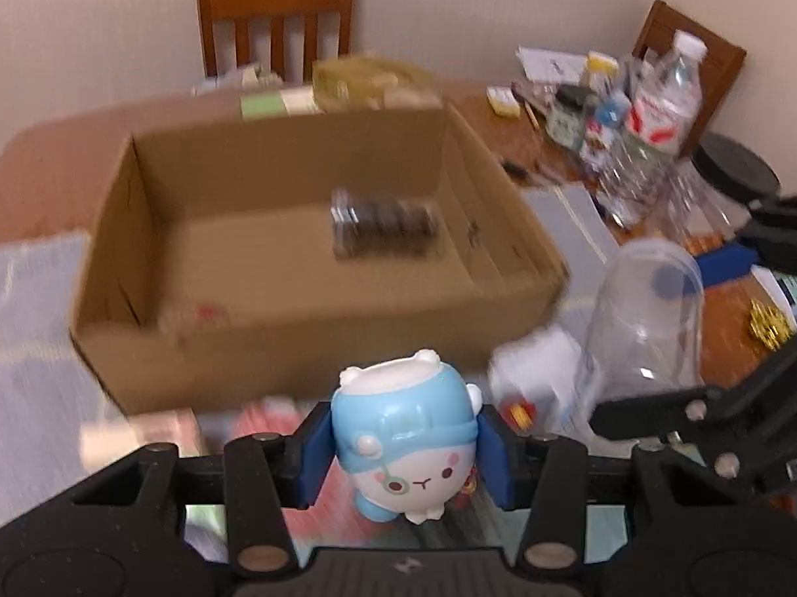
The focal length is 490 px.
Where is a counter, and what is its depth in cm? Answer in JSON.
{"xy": [6, 305], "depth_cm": 34.4}
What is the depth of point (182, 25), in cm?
98.2
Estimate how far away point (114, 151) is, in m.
0.53
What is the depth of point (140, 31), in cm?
95.3
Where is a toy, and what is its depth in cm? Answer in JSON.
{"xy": [404, 442], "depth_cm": 12.4}
